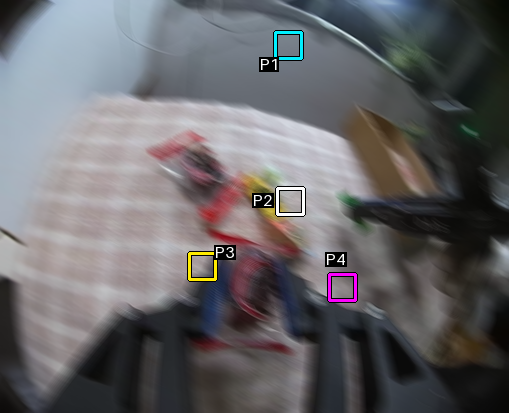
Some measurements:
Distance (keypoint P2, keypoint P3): 0.111 metres.
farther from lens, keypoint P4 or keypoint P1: Keypoint P1.
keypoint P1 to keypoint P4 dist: 0.658 metres.
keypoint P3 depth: 0.143 metres.
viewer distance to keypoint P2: 0.201 metres.
